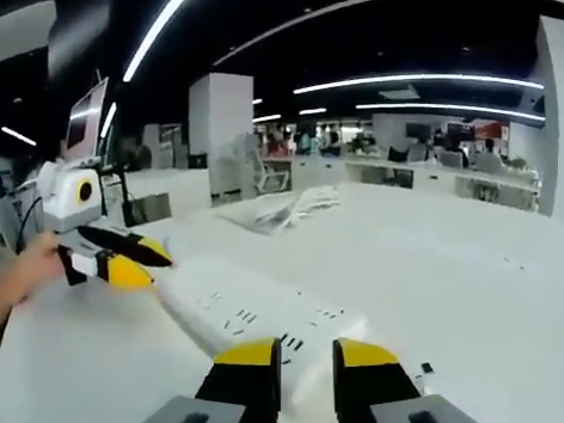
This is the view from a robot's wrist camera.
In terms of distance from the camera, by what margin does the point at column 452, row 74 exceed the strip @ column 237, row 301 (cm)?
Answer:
292.3
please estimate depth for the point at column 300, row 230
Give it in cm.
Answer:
47.9
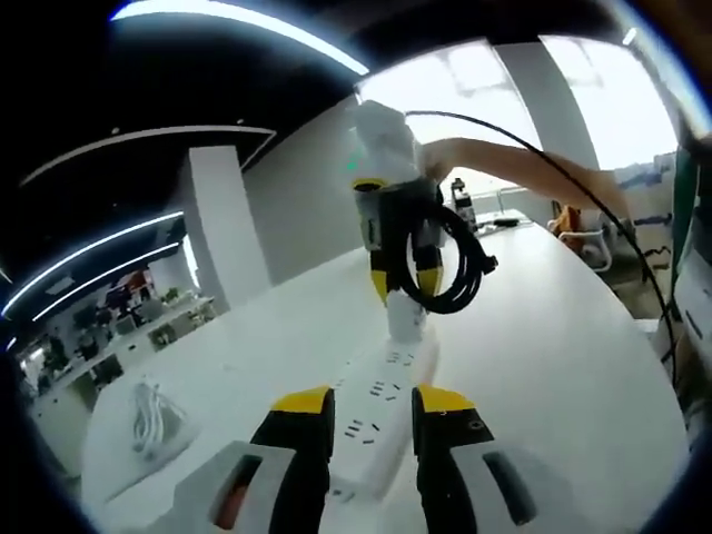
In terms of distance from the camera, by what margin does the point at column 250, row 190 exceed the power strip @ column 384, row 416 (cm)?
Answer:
298.7
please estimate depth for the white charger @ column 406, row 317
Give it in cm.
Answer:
24.2
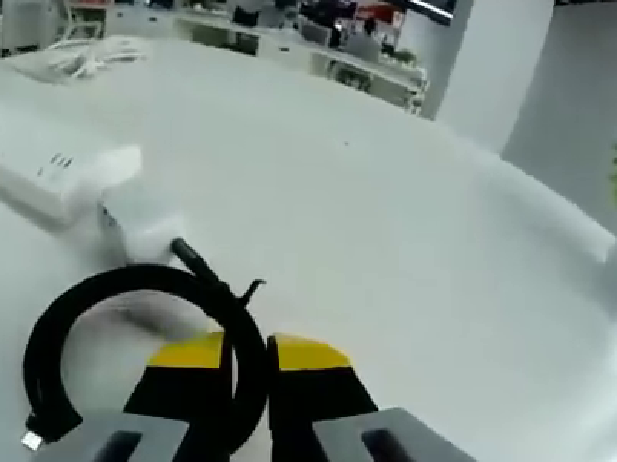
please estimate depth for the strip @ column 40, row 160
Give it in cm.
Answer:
16.1
